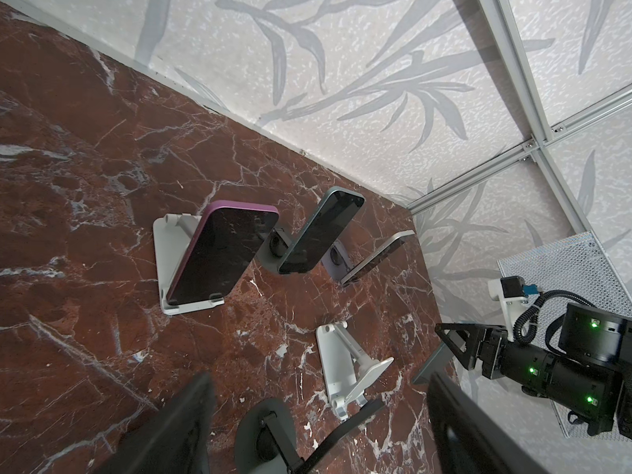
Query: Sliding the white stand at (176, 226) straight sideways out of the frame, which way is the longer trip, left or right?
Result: right
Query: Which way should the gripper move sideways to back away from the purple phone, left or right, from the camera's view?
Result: right
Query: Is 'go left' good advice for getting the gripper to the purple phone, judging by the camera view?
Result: yes
